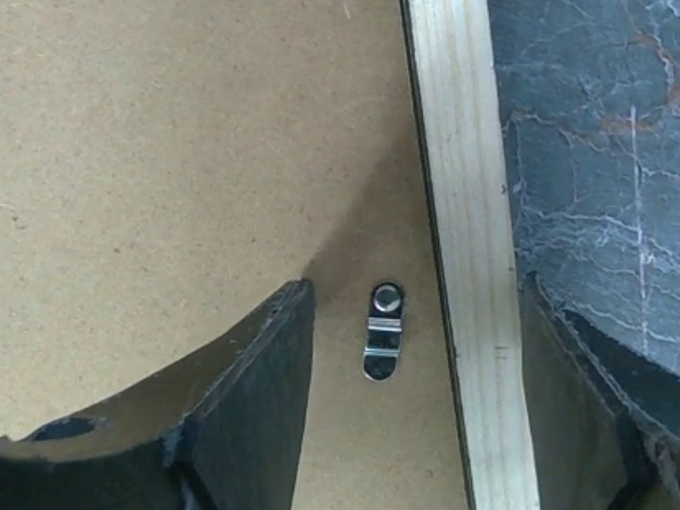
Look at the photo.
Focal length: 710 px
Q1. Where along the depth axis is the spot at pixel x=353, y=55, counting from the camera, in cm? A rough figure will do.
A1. 15 cm

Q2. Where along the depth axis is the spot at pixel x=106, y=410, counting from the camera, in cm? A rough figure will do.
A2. 9 cm

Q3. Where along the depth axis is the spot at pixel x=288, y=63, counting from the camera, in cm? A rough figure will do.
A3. 15 cm

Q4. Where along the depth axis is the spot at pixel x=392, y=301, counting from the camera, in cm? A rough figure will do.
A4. 16 cm

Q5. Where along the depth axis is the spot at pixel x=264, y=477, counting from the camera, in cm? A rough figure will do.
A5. 10 cm

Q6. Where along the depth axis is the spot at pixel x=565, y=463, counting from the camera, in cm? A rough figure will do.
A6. 10 cm

